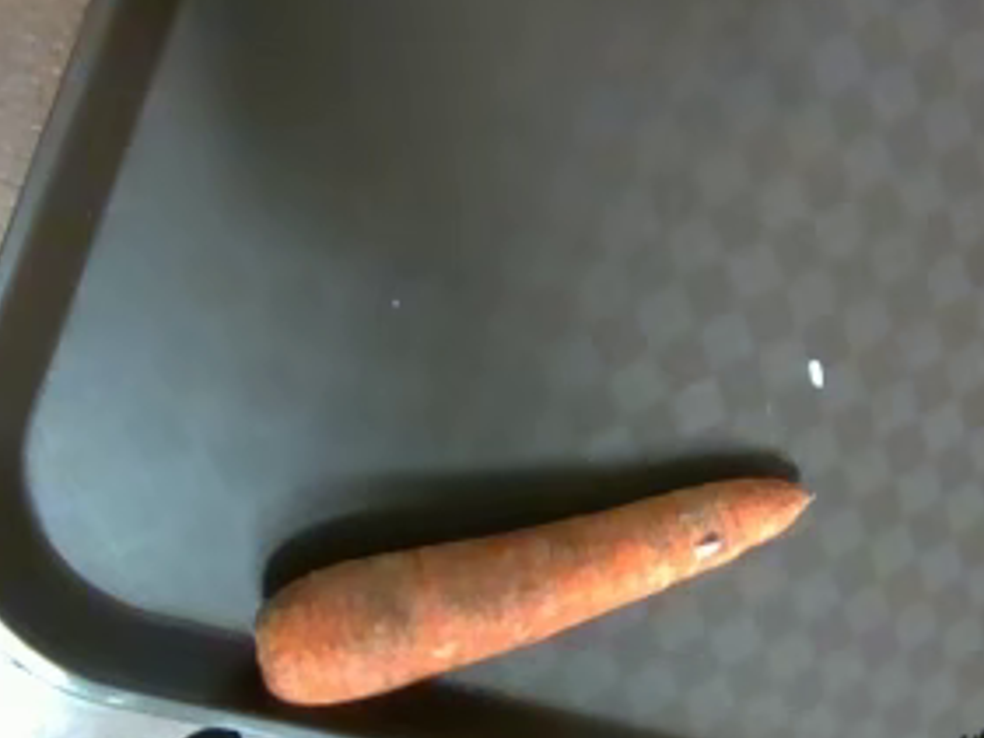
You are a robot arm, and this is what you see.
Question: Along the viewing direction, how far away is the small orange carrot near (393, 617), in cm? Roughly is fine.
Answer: 23 cm.

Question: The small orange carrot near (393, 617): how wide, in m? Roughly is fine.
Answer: 0.02 m.

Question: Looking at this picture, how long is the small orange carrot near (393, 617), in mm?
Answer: 131 mm.

